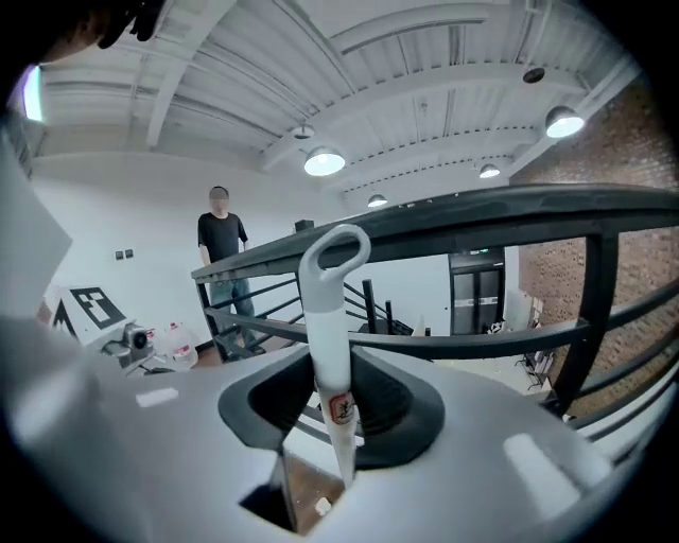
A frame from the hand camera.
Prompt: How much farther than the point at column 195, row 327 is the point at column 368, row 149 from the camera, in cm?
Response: 143

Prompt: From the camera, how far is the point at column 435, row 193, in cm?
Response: 429

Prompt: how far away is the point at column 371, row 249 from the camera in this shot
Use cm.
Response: 24

